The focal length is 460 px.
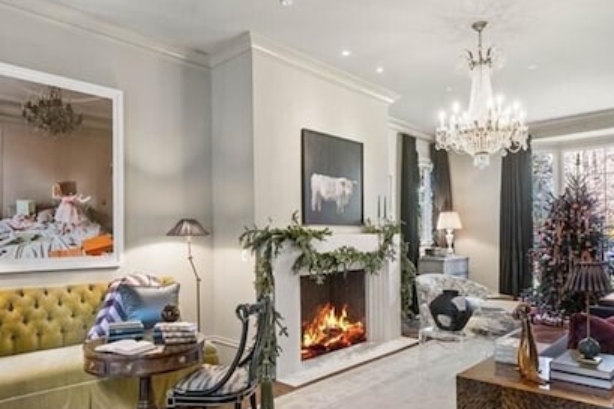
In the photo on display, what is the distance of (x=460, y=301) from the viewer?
18.2 ft

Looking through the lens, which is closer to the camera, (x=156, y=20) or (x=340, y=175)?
(x=156, y=20)

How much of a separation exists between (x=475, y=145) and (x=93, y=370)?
3.49 metres

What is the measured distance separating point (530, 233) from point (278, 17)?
5.59m

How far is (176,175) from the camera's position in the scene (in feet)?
15.4

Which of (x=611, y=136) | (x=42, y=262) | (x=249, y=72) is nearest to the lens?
(x=42, y=262)

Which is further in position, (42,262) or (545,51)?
(545,51)

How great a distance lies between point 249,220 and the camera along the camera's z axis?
445 cm

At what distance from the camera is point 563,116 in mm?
7131

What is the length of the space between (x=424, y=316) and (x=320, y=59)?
11.5ft

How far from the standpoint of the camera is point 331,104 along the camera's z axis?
17.4 ft

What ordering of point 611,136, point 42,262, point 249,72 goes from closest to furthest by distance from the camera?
point 42,262, point 249,72, point 611,136

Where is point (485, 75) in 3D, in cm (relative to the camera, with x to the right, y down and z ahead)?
(166, -118, 423)

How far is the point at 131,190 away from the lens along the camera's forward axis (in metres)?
4.38

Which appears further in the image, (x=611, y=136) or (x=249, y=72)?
(x=611, y=136)

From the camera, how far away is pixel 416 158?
7739 millimetres

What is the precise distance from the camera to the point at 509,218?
7.60 meters

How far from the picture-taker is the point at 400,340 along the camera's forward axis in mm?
5552

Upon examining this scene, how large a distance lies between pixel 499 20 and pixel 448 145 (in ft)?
3.84

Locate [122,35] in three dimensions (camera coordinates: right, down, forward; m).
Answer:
(-1.67, -1.53, 4.40)

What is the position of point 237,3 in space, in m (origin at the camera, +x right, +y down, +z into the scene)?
(-0.55, -1.62, 3.87)

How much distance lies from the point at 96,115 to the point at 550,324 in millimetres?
4701

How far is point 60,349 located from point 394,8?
373 cm
